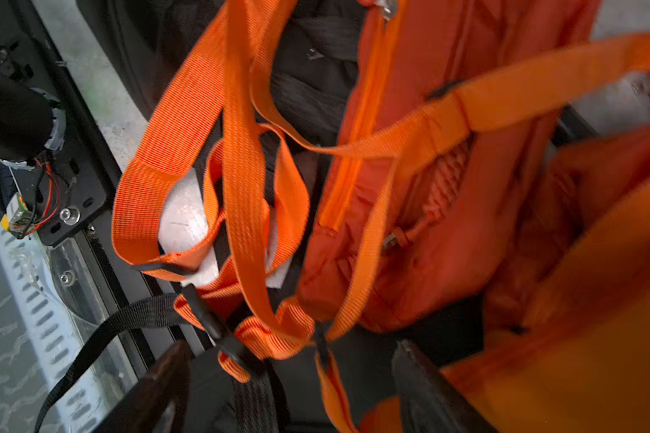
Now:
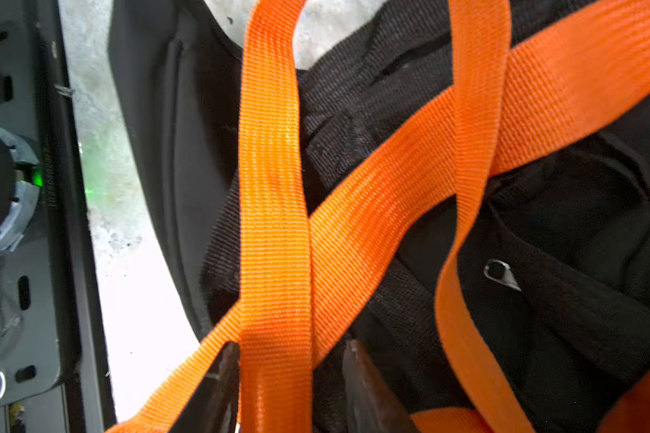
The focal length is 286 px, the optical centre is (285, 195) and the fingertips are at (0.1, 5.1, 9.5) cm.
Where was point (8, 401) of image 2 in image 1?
[83, 219]
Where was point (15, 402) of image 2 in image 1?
[87, 222]
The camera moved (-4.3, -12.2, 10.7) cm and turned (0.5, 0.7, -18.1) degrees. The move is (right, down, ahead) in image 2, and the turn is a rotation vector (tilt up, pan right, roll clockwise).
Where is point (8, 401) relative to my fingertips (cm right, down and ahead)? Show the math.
In image 1: (83, 219)
Lens distortion: small
Corrected for the turn = (83, 219) rotated by (-0.5, -0.7, 18.1) degrees = (80, 157)
Disparity in y = 157 - 401 = -244 px
Pixels from centre = 157 - 195 = -38 px
Depth = (focal length * move down - pixels from centre * move ahead) / disparity = (286 * (-12.2) - (-38) * 10.7) / (-244) = (-3489.2 - (-406.6)) / (-244) = -3082.6 / (-244) = 12.6 cm
Right of the camera: about -12.3 cm
Down from the camera: about 8.5 cm
Offset = (right, down, depth) - fingertips = (-12.3, 8.5, 12.6) - (0.1, 5.1, 9.5) = (-12.4, 3.4, 3.1) cm
Would closing now pinch that exact spot? no
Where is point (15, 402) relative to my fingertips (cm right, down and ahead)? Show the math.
In image 1: (87, 222)
Lens distortion: small
Corrected for the turn = (87, 222) rotated by (-0.5, -0.7, 18.1) degrees = (83, 161)
Disparity in y = 161 - 402 = -241 px
Pixels from centre = 161 - 195 = -34 px
Depth = (focal length * move down - pixels from centre * move ahead) / disparity = (286 * (-12.2) - (-34) * 10.7) / (-241) = (-3489.2 - (-363.8)) / (-241) = -3125.4 / (-241) = 13.0 cm
Right of the camera: about -12.4 cm
Down from the camera: about 8.8 cm
Offset = (right, down, depth) - fingertips = (-12.4, 8.8, 13.0) - (0.1, 5.1, 9.5) = (-12.5, 3.7, 3.5) cm
Would closing now pinch that exact spot? no
